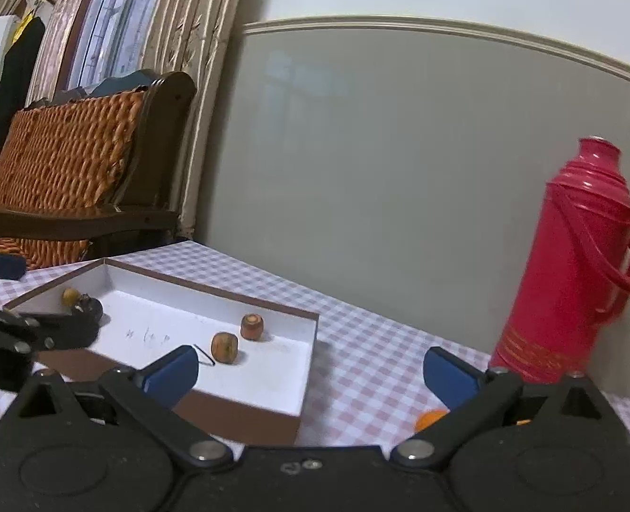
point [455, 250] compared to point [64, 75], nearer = point [455, 250]
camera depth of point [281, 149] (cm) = 72.4
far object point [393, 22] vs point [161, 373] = point [393, 22]
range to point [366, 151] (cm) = 63.6
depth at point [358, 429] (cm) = 31.1
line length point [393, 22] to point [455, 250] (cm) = 45.9
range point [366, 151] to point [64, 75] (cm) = 188.6
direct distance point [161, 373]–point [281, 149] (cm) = 68.0
